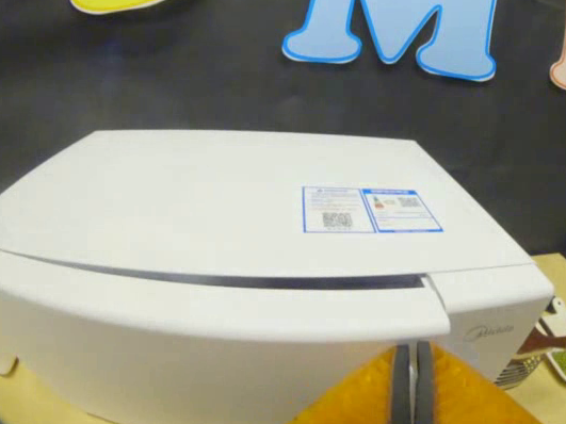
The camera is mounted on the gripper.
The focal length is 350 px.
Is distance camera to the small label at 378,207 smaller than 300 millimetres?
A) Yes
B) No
A
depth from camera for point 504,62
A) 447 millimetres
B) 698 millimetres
A
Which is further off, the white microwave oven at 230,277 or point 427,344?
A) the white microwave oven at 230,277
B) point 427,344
A
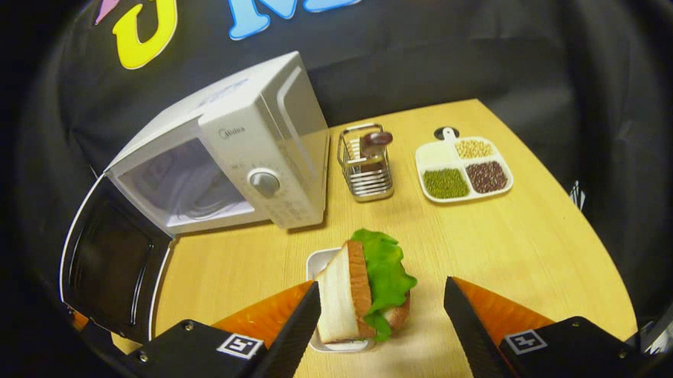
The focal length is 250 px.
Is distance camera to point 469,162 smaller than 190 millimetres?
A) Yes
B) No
B
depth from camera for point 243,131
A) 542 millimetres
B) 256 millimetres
B
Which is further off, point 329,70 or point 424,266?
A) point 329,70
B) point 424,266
A
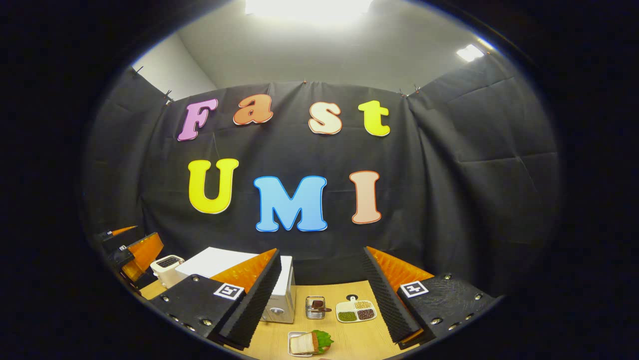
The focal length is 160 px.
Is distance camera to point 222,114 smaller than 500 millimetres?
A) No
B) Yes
A
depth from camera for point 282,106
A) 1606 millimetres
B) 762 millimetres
B
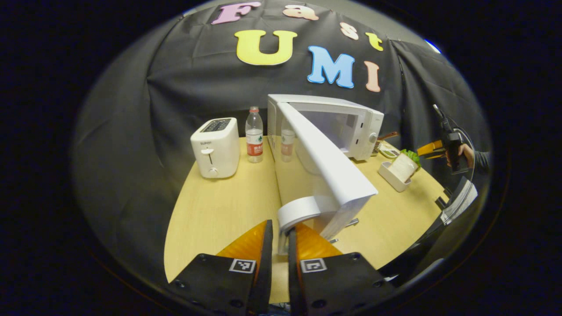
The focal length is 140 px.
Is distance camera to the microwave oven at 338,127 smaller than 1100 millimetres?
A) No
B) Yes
B
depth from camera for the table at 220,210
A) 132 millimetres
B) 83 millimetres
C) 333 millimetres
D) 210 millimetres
C
